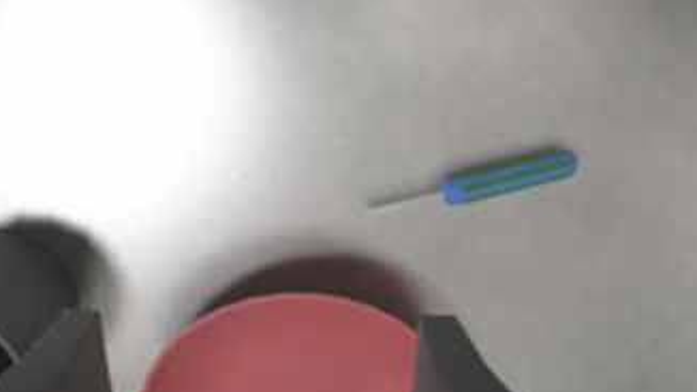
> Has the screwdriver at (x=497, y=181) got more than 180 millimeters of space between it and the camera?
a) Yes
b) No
a)
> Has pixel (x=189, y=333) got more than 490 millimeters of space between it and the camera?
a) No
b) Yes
a)
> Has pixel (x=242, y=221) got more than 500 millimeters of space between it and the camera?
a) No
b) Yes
a)
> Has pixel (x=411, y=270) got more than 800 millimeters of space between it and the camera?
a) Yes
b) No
b)
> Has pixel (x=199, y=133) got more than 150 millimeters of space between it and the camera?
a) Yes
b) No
a)
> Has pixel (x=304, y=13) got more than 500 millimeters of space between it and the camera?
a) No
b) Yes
a)
